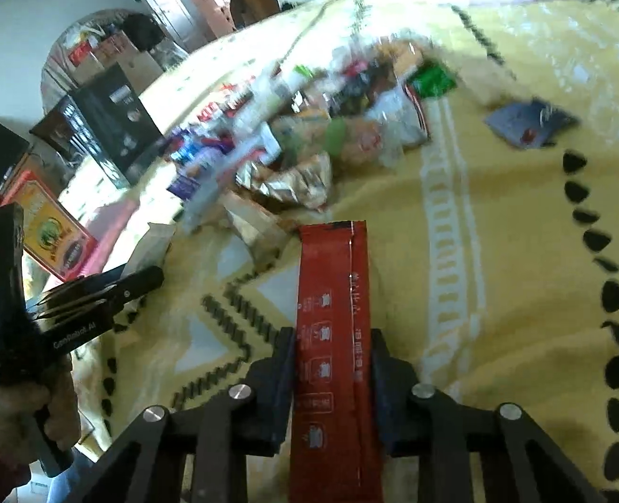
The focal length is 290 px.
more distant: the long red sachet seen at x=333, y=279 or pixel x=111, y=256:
Pixel x=111, y=256.
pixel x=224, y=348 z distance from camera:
153 millimeters.
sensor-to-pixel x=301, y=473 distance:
81 millimeters.
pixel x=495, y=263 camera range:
117 millimeters.
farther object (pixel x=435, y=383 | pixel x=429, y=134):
Pixel x=429, y=134.
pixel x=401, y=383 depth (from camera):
83 millimeters.
